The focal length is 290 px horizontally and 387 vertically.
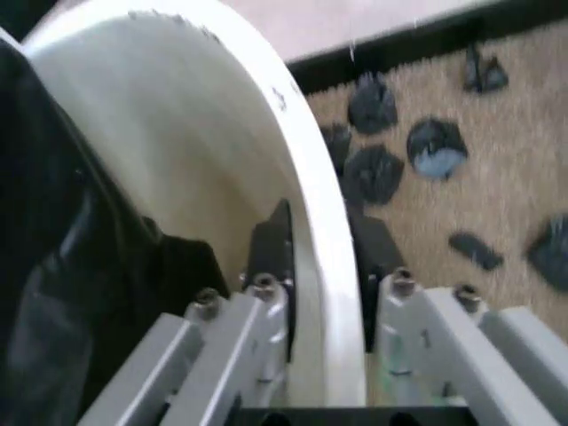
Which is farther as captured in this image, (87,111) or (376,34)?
(376,34)

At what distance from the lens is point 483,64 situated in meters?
0.368

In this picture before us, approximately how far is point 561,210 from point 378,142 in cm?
20.5

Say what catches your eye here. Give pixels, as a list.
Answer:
- garbage bag (63, 267)

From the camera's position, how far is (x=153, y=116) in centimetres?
18.4

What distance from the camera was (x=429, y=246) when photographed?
34.1cm

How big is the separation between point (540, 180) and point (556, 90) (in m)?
0.094

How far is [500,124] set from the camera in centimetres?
35.4

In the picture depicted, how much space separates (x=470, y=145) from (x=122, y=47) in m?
0.381

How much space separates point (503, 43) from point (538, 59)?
4.2cm

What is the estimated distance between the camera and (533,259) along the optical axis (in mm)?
310

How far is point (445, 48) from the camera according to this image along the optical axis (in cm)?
38.3

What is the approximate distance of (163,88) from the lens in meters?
0.167

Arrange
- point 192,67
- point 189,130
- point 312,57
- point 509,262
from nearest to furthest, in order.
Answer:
point 192,67, point 189,130, point 509,262, point 312,57

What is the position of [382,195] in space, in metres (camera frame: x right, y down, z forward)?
(0.131, -0.016, 0.368)

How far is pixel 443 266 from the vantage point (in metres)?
0.332

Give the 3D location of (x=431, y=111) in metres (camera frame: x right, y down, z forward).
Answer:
(0.202, -0.100, 0.379)
